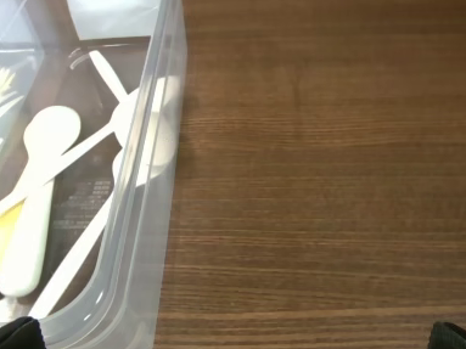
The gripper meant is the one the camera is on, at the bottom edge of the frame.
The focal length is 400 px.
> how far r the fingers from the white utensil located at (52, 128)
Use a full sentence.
Right now, the white utensil located at (52, 128) is 25.7 centimeters from the gripper tips.
